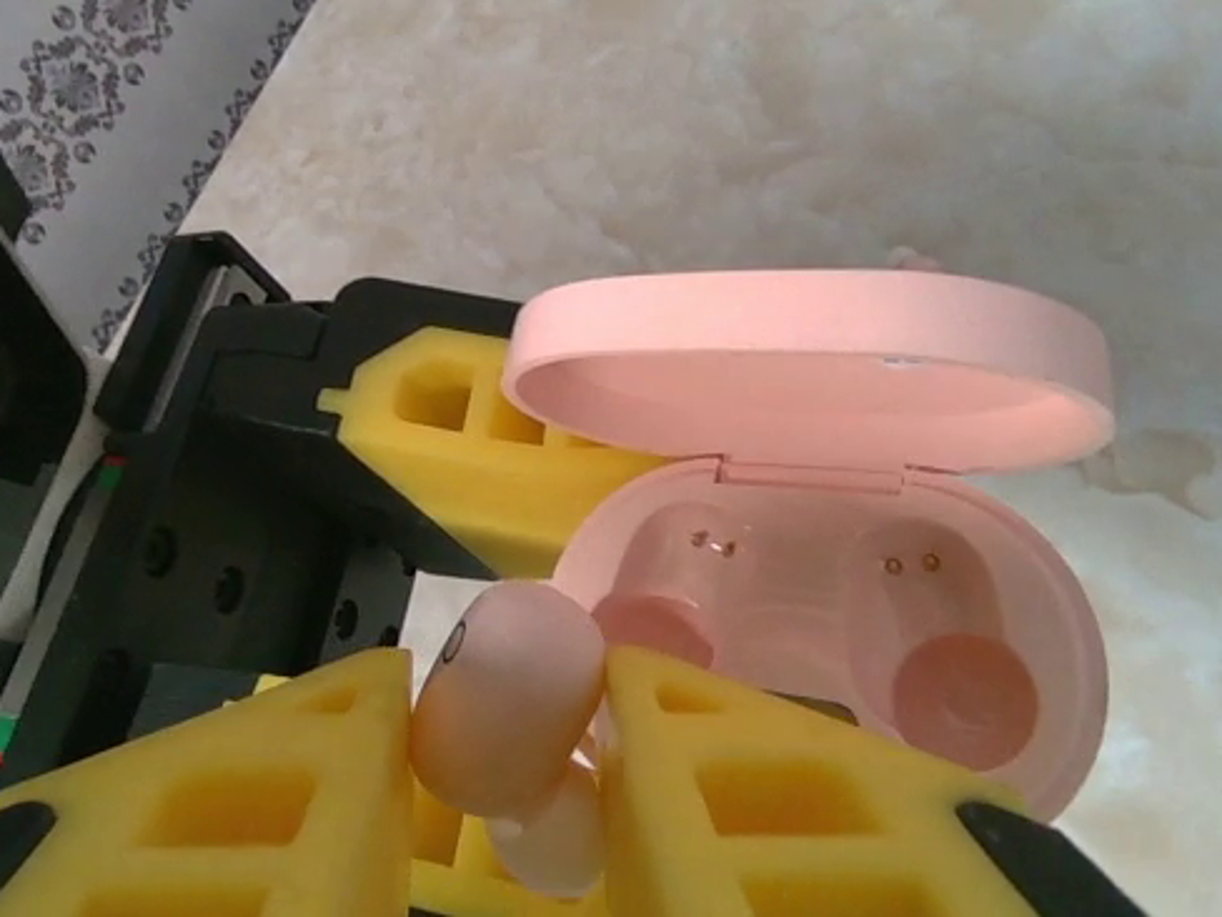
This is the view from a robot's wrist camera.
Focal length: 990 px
If a robot asked for the item further left, in the camera's view, chose wrongly, which did it take, the lid or the tiny pink earbud at column 512, row 692?
the lid
Moving from the lid to the tiny pink earbud at column 512, row 692, does the horizontal pixel coordinate increase?
no
Rotating the picture 90 degrees counterclockwise, which would sit farther left, the tiny pink earbud at column 512, row 692 or the lid?
the lid
Is the charging case at column 812, row 552 more or less of a hazard to an arm working on the left side of the view than to one on the right?
less
